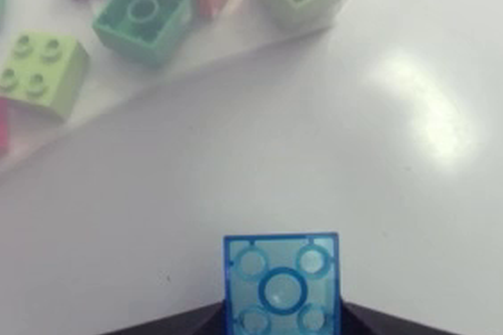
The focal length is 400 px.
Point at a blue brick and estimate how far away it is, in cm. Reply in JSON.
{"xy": [284, 291], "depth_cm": 10.5}
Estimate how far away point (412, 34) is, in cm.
18.0
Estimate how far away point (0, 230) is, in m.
0.148
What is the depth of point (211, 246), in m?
0.157
